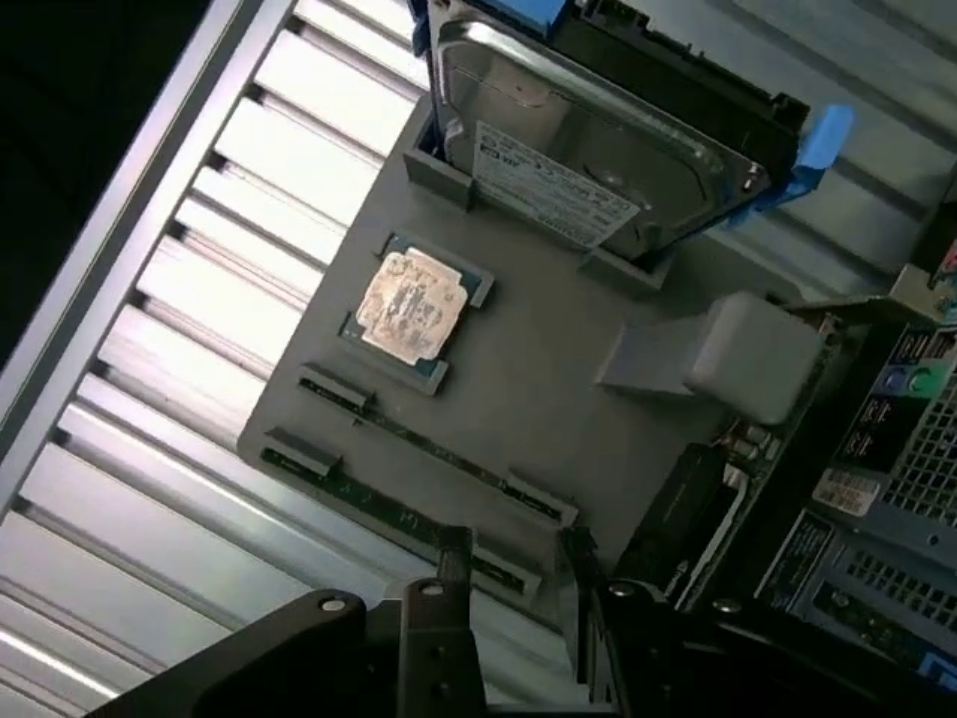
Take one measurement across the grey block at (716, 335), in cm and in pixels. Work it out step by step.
Physical span ~ 2.7 cm
Edge pixels: (702, 394), (726, 297)
Apparent span = sqrt((726 - 702)**2 + (394 - 297)**2) = 100 px
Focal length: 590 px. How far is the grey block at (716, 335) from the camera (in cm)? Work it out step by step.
Depth = focal length * physical span / apparent span = 590 * 2.7 / 100 = 15.9 cm
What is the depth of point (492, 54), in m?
0.151
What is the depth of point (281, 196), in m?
0.296
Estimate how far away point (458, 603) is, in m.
0.102
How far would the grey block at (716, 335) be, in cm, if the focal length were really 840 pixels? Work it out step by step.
Depth = focal length * physical span / apparent span = 840 * 2.7 / 100 = 22.7 cm
